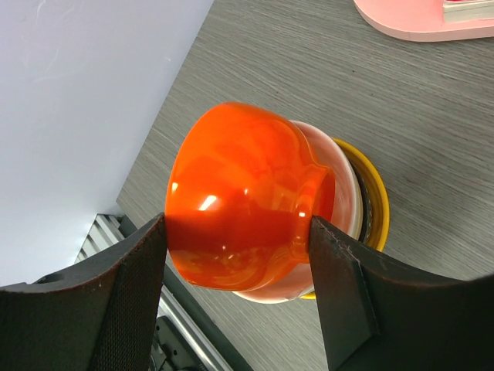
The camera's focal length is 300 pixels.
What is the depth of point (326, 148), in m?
0.175
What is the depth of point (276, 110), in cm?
33.8
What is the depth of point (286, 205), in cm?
13.6
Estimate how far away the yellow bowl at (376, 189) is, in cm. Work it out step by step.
True size ≈ 7.1 cm
Opposite edges: (354, 146), (384, 244)
Size in the image = √((384 - 354)² + (244 - 146)²) = 102 px
Distance = focal length · true size / size in the image = 300 · 7.1 / 102 = 20.9 cm
